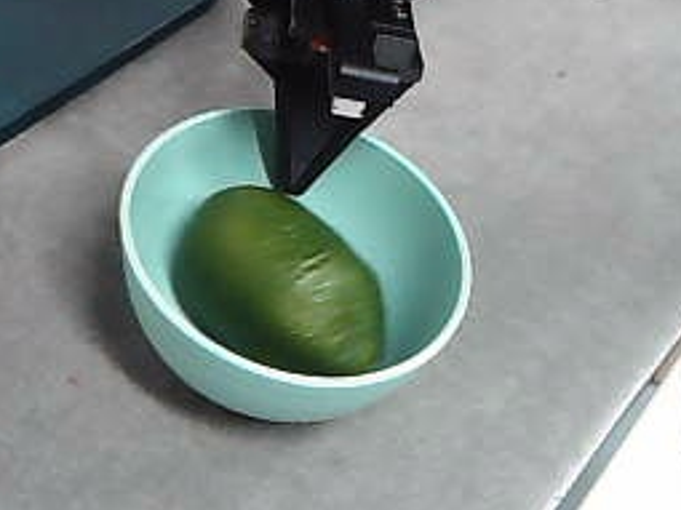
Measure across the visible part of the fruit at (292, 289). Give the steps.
Real size ~ 8.0 cm
Endpoints: (185, 236), (386, 337)
Apparent size = sqrt((386 - 185)**2 + (337 - 236)**2) = 225 px
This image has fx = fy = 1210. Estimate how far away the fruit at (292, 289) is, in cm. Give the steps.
Depth = focal length * real size / apparent size = 1210 * 8.0 / 225 = 43.0 cm
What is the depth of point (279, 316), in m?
0.401
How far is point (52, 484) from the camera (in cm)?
39.1
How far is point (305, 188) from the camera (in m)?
0.439
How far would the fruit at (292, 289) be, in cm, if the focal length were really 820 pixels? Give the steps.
Depth = focal length * real size / apparent size = 820 * 8.0 / 225 = 29.2 cm
